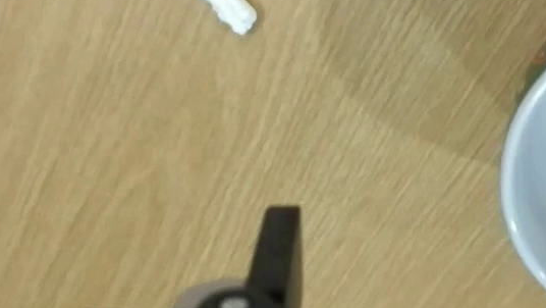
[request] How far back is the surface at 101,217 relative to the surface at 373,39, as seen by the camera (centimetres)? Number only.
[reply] 9.6
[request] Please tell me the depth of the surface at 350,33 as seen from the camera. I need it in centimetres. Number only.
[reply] 33.6
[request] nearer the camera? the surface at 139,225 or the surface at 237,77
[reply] surface at 237,77
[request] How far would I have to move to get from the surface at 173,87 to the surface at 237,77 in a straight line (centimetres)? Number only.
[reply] 3.6
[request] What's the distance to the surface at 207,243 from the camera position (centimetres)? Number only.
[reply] 41.0
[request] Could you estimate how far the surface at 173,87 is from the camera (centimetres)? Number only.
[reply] 38.1
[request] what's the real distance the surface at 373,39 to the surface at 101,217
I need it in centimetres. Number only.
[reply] 19.0
